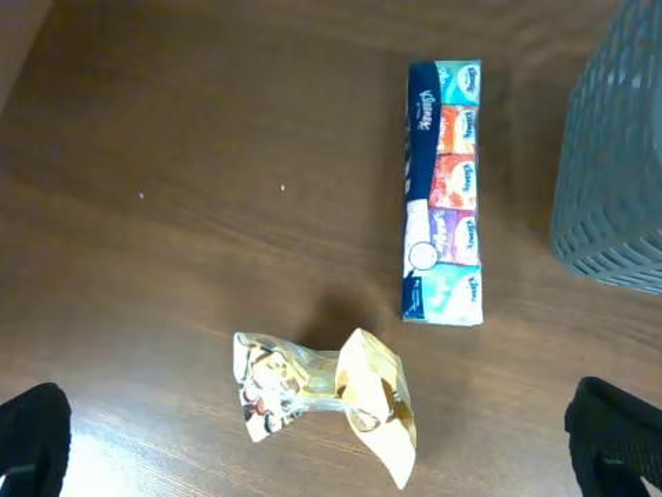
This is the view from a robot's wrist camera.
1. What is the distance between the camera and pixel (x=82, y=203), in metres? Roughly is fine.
The depth is 0.53 m.
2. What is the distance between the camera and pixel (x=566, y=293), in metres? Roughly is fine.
The depth is 0.45 m.
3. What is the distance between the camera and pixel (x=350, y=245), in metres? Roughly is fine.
The depth is 0.49 m.
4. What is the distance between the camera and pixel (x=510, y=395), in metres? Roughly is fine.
The depth is 0.43 m.
